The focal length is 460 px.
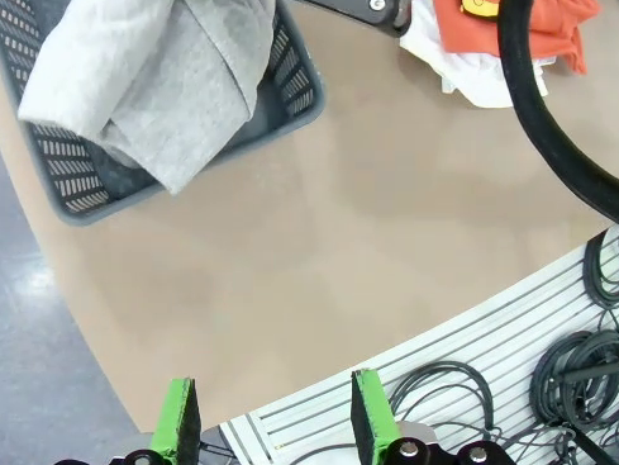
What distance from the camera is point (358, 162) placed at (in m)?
0.468

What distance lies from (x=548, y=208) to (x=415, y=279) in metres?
0.198

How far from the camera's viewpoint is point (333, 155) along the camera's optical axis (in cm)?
46.3

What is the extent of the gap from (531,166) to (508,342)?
32.4cm

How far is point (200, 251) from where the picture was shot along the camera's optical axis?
453 millimetres

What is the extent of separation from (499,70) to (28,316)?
142.9 centimetres

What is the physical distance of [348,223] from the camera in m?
0.474

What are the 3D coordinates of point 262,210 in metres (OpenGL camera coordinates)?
(-0.047, 0.022, -0.458)

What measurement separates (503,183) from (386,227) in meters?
0.154

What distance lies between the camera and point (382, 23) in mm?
152

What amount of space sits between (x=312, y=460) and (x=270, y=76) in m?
0.552

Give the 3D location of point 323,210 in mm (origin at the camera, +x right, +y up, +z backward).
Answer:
(14, 22, -468)

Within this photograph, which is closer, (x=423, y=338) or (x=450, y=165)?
(x=450, y=165)

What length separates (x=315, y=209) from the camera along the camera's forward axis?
467mm

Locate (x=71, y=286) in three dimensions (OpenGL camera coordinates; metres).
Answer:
(-0.250, -0.056, -0.436)

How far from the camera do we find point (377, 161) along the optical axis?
47.1 centimetres

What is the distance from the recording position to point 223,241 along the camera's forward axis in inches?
17.94

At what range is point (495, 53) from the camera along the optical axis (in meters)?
0.417

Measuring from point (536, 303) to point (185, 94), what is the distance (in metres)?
0.668

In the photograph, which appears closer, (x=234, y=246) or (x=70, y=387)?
(x=234, y=246)

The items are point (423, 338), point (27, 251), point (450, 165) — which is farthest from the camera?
point (27, 251)

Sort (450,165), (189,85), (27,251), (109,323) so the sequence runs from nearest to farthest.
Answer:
(189,85) < (109,323) < (450,165) < (27,251)
